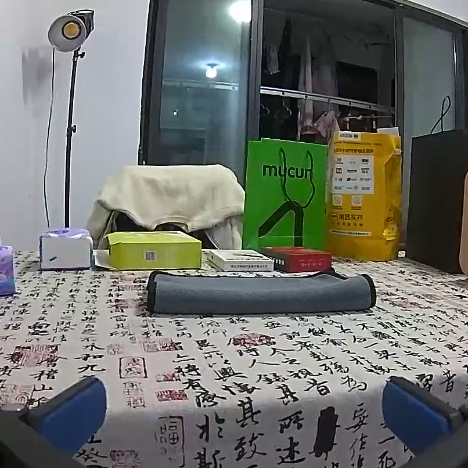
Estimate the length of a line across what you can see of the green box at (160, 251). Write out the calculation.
Physical span ≈ 17.3 cm
Edges: (108, 251), (201, 251)
Span in pixels = 201 - 108 = 93 px
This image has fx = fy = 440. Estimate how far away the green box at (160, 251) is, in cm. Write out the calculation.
Distance = focal length · physical span / span in pixels = 440 · 17.3 / 93 = 81.8 cm
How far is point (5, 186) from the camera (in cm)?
157.4
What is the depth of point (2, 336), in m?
0.40
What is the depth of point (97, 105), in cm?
209.3
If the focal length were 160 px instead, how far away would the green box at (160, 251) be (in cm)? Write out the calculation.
Distance = focal length · physical span / span in pixels = 160 · 17.3 / 93 = 29.8 cm
